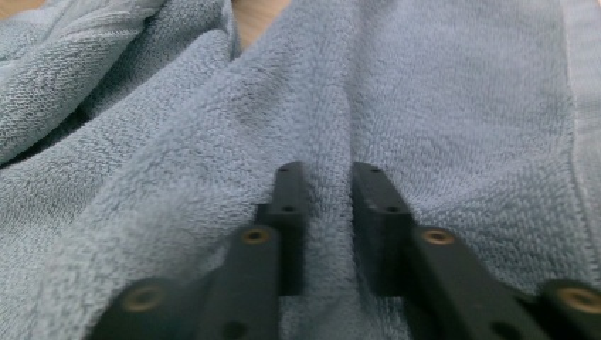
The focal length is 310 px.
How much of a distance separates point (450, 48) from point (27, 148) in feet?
0.802

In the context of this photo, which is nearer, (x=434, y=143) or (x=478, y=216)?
(x=478, y=216)

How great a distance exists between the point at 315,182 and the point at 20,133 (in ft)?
0.551

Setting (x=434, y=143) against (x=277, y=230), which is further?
(x=434, y=143)

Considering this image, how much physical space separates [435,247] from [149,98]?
162mm

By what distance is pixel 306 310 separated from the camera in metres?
0.086

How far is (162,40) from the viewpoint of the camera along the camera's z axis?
197 millimetres

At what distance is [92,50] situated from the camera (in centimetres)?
18.0

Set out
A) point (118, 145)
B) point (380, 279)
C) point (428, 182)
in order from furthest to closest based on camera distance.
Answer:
point (118, 145)
point (428, 182)
point (380, 279)

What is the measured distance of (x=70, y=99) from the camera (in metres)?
0.180

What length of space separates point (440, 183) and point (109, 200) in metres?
0.126

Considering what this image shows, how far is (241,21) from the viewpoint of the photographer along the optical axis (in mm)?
197

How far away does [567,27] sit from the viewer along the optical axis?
158 mm

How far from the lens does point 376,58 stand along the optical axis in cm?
17.2

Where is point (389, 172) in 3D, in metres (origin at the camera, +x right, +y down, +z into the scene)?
(0.036, 0.001, 0.126)

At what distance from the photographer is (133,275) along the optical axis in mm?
91

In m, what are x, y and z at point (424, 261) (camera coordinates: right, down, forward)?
(0.028, 0.020, 0.068)

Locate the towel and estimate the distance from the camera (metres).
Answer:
(438,91), 0.159 metres
